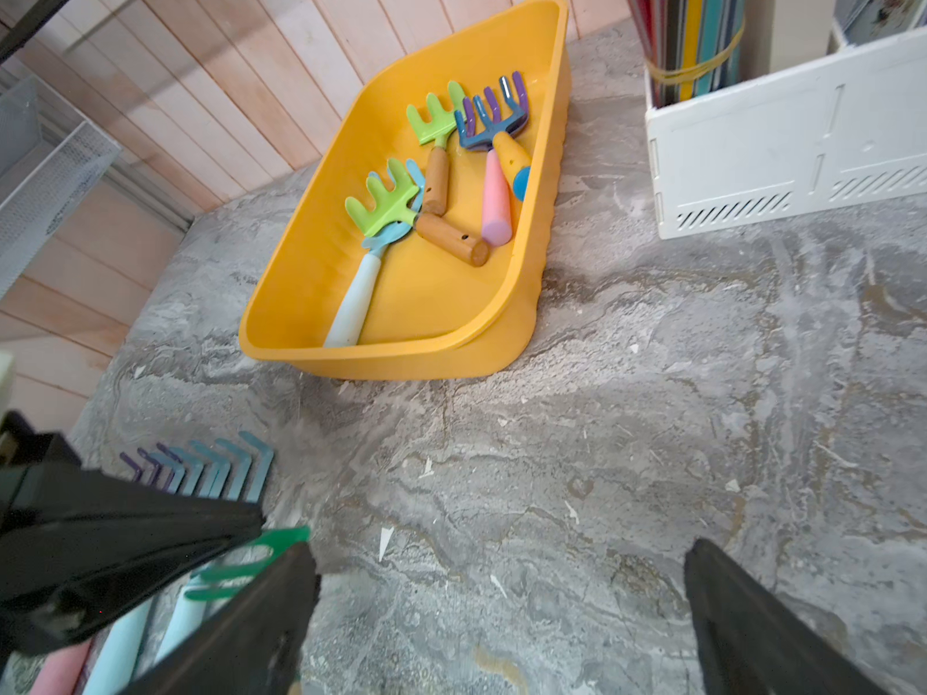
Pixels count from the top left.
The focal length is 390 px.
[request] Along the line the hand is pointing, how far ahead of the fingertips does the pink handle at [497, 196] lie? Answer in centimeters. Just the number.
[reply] 28.2
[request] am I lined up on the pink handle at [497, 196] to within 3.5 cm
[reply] No
